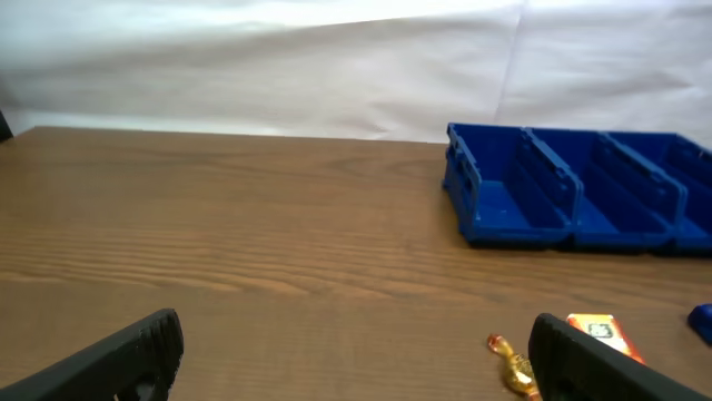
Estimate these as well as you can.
To push the gold candy located at (517, 373) aside, should the gripper travel along the left or right part of the frame? right
Because of the orange box located at (599, 326), which side of the frame is the risky lane, left or right? right
If the camera pans steadily, which direction, left or right, keeps the orange box located at (599, 326) in view the longest? right
